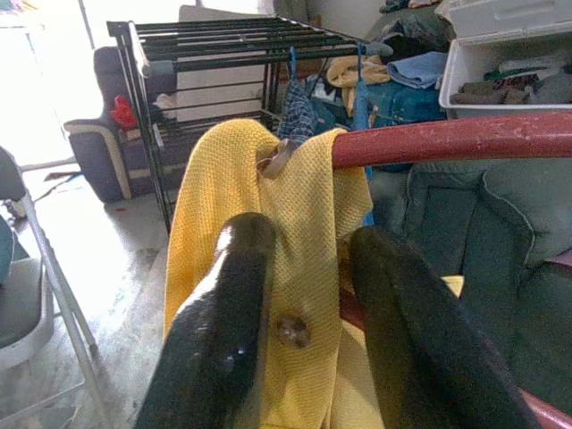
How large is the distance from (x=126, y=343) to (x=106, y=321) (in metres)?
0.148

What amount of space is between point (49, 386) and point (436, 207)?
1.168m

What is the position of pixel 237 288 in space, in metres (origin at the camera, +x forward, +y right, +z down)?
(0.066, -0.009, 0.014)

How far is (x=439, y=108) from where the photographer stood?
40.97 inches

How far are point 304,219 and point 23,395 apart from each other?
1.244 m

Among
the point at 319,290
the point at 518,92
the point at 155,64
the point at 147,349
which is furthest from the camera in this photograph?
the point at 147,349

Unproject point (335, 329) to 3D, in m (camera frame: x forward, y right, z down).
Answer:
(0.097, 0.013, 0.031)

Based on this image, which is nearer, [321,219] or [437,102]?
[321,219]

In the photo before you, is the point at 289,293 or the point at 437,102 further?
the point at 437,102

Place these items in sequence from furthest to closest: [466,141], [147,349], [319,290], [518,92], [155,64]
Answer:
[147,349], [518,92], [155,64], [319,290], [466,141]

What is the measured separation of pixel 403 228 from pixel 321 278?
1038 millimetres

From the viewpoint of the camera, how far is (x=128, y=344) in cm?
112.3

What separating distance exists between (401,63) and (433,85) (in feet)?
0.430

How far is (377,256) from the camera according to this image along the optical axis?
0.083 meters

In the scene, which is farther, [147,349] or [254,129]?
[147,349]

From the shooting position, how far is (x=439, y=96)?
103.4 centimetres

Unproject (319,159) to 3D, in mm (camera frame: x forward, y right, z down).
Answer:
(89, 8, -13)

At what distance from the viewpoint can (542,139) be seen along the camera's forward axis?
0.234ft

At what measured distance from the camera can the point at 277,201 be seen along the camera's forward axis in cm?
9.8

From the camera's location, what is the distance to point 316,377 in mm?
102

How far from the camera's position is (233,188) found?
0.108 m

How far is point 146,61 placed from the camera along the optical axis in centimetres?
65.0

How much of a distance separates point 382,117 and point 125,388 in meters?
1.057
